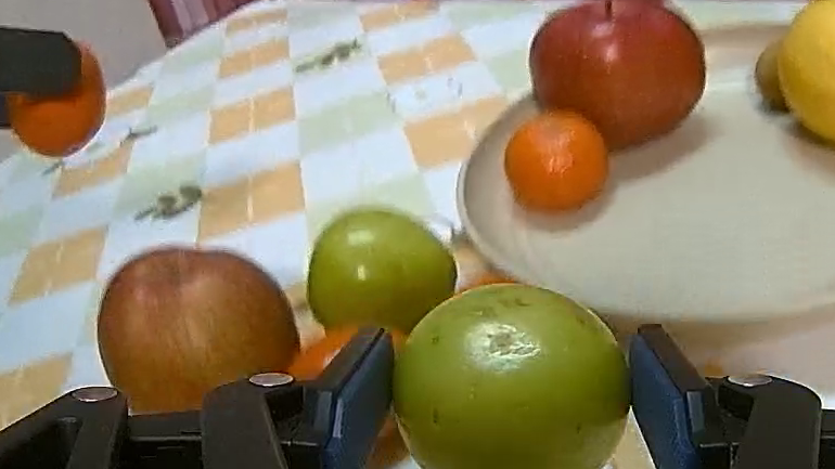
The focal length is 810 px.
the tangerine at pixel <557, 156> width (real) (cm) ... 3.8
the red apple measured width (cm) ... 6.8
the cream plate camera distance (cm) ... 27.9
